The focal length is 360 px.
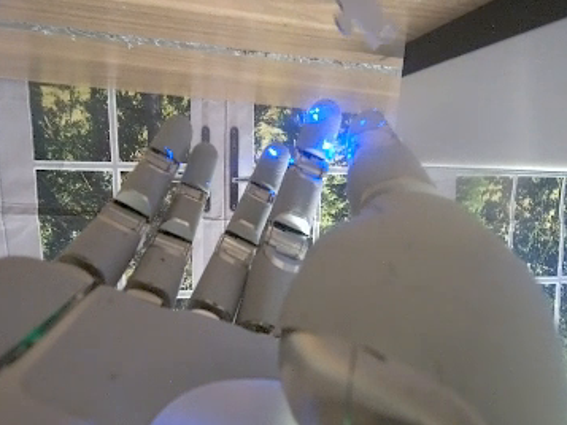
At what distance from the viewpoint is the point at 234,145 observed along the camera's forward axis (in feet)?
1.870

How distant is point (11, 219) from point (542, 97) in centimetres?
62.5

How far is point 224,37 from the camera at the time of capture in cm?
27.2

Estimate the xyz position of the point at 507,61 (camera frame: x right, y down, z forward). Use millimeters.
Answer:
(111, -69, 190)

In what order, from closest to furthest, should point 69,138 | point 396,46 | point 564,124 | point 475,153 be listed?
point 564,124 → point 475,153 → point 396,46 → point 69,138

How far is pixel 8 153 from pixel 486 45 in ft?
1.926

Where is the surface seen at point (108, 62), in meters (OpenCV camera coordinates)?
(-0.182, -0.143, 0.360)

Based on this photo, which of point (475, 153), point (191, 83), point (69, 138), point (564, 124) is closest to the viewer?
point (564, 124)

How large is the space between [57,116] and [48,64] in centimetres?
14.4

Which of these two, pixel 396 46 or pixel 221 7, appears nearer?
pixel 221 7

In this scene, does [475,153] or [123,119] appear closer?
[475,153]

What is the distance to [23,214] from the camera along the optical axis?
508 mm

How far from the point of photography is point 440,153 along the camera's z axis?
0.239 metres

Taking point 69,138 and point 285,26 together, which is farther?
point 69,138

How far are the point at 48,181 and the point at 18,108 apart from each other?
0.334 feet

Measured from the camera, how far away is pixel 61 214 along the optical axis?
52.1 cm

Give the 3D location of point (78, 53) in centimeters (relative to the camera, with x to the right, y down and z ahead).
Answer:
(-19.6, -14.0, 33.0)

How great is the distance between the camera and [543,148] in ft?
0.581

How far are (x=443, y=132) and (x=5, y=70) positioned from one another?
1.637 ft

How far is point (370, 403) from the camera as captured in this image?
0.165 ft

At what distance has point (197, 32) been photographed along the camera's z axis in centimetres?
26.5

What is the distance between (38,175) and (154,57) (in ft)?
1.020

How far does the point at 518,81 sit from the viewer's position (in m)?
0.186
